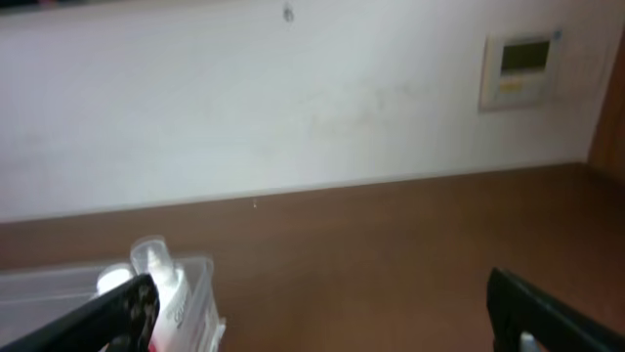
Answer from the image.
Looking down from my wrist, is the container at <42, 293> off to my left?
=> Yep
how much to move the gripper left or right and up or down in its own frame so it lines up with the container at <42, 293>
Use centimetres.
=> 30.3 cm left, then 19.8 cm down
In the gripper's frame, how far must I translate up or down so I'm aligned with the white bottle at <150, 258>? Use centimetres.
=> 11.2 cm down
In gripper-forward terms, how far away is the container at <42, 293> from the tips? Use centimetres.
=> Approx. 19.2 cm
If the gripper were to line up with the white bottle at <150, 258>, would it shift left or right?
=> Left
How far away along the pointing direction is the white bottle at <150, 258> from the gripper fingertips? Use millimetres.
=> Approx. 151 mm
